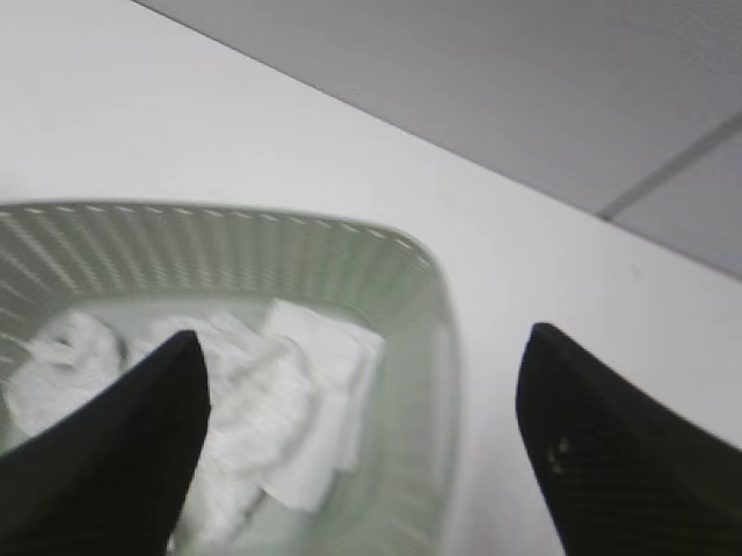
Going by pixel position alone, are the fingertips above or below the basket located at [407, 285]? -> below
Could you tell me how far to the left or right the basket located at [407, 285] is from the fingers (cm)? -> right by 1.8 cm
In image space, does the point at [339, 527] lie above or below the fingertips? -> below
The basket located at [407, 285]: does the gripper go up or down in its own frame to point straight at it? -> down
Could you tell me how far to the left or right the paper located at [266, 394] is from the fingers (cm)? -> left by 4.6 cm
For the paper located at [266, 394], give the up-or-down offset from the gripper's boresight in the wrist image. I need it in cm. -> down by 9.7 cm
